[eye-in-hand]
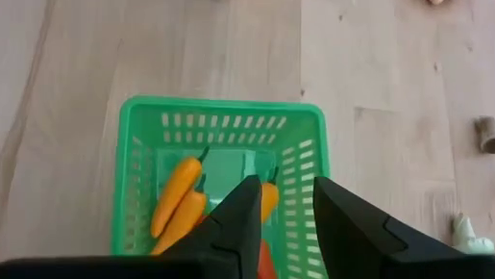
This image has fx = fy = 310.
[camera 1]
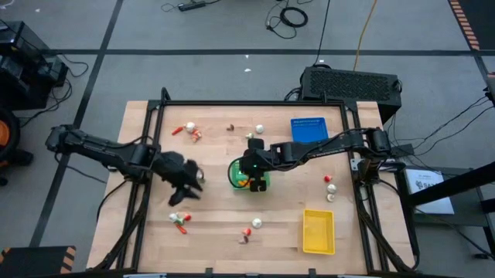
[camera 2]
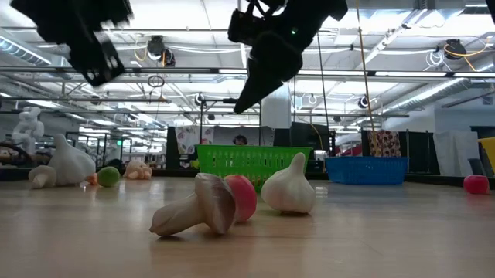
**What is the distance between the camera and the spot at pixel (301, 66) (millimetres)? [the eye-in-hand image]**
The spot at pixel (301, 66) is at a depth of 253 mm.

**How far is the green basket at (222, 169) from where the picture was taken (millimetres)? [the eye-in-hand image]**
From the look of it, the green basket at (222, 169) is 219 mm from the camera.

